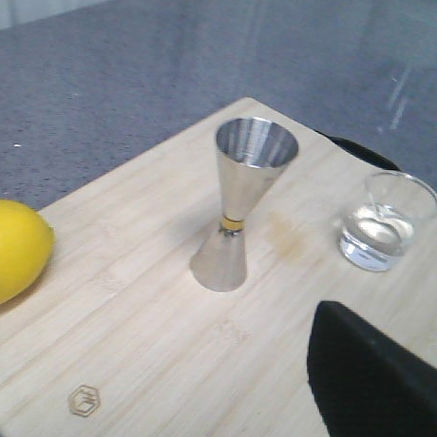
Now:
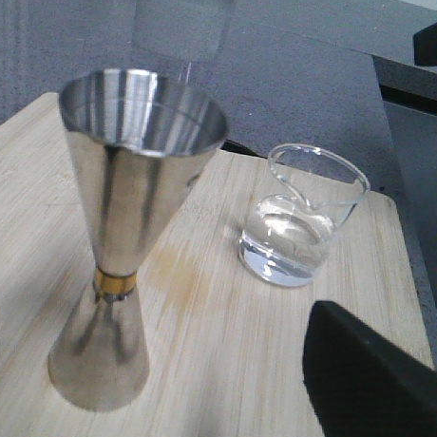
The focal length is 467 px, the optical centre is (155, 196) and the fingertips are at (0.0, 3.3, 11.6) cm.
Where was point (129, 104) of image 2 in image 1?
[253, 135]
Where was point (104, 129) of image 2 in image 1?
[237, 147]
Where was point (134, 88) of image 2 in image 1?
[254, 125]
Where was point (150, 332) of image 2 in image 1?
[253, 262]
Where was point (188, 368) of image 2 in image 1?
[269, 287]
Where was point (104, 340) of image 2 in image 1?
[219, 253]
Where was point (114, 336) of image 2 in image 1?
[225, 252]
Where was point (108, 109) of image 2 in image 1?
[238, 134]
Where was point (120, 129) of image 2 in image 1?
[245, 147]
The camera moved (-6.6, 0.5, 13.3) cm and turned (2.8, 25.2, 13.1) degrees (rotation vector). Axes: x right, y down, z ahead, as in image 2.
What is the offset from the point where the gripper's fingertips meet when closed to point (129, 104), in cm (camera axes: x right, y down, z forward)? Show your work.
In image 1: (253, 135)
Lens distortion: small
Without the rotation = (253, 135) rotated by (-2.8, -25.2, -13.1) degrees = (32, 161)
Disparity in x = 32 - 129 = -97 px
Pixels from centre = 32 - 155 = -123 px
Depth = (focal length × move right - pixels from centre × move ahead) / disparity = (467 × (-6.6) - (-123) × 13.3) / (-97) = (-3082.2 - (-1635.9)) / (-97) = -1446.3 / (-97) = 14.9 cm
Right of the camera = (x - centre x) × depth / focal length = (129 - 155) × 14.9 / 467 = -0.8 cm
Down from the camera = (y - centre y) × depth / focal length = (104 - 196) × 14.9 / 467 = -2.9 cm
From the fingertips = (right, down, depth) - fingertips = (-0.8, -2.9, 14.9) - (0.0, 3.3, 11.6) = (-0.8, -6.2, 3.3) cm
If I closed now, would that point be between the fingertips? no
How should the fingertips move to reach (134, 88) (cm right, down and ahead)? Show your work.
In image 1: (254, 125)
Lens distortion: small
Without the rotation = (254, 125) rotated by (-2.8, -25.2, -13.1) degrees = (31, 151)
Disparity in x = 31 - 134 = -103 px
Pixels from centre = 31 - 155 = -124 px
Depth = (focal length × move right - pixels from centre × move ahead) / disparity = (467 × (-6.6) - (-124) × 13.3) / (-103) = (-3082.2 - (-1649.2)) / (-103) = -1433 / (-103) = 13.9 cm
Right of the camera = (x - centre x) × depth / focal length = (134 - 155) × 13.9 / 467 = -0.6 cm
Down from the camera = (y - centre y) × depth / focal length = (88 - 196) × 13.9 / 467 = -3.2 cm
From the fingertips = (right, down, depth) - fingertips = (-0.6, -3.2, 13.9) - (0.0, 3.3, 11.6) = (-0.6, -6.5, 2.3) cm
If I closed now, would that point be between the fingertips? no
